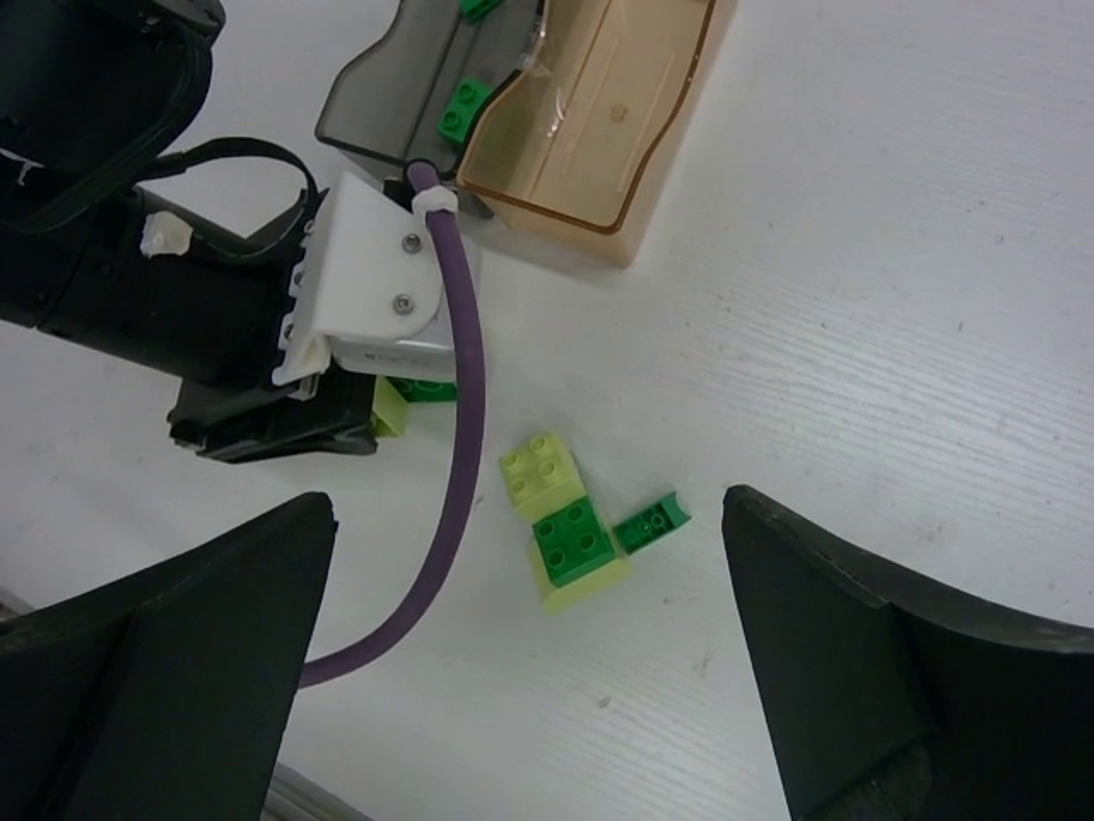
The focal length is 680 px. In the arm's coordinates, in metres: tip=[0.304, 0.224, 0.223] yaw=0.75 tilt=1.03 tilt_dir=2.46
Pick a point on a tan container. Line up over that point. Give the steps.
Tan container: pixel (590, 129)
Where the gripper would land: (633, 506)
Offset right in the picture: about -0.015 m
Offset up in the picture: about 0.198 m
Picture right, in the arm's axes = (cos(yaw), sin(yaw)) = (cos(0.75), sin(0.75)) = (0.732, 0.682)
Picture up, in the arm's axes = (-sin(yaw), cos(yaw)) = (-0.682, 0.732)
Move = offset right * picture right + offset up * picture up = -0.015 * (0.732, 0.682) + 0.198 * (-0.682, 0.732) = (-0.146, 0.135) m
New position = tip + move = (0.304, 0.224) + (-0.146, 0.135) = (0.158, 0.359) m
Distance to move = sqrt((-0.146)^2 + 0.135^2) = 0.199 m
Lined up already (within 0.02 m)? 0.199 >= 0.02, so no
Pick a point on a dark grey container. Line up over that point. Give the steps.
Dark grey container: pixel (385, 86)
Where the gripper would land: (633, 506)
Offset right in the picture: about -0.118 m
Offset up in the picture: about 0.221 m
Picture right, in the arm's axes = (cos(yaw), sin(yaw)) = (cos(0.75), sin(0.75)) = (0.732, 0.682)
Picture up, in the arm's axes = (-sin(yaw), cos(yaw)) = (-0.682, 0.732)
Move = offset right * picture right + offset up * picture up = -0.118 * (0.732, 0.682) + 0.221 * (-0.682, 0.732) = (-0.237, 0.081) m
New position = tip + move = (0.304, 0.224) + (-0.237, 0.081) = (0.067, 0.305) m
Distance to move = sqrt((-0.237)^2 + 0.081^2) = 0.250 m
Lined up already (within 0.02 m)? 0.250 >= 0.02, so no
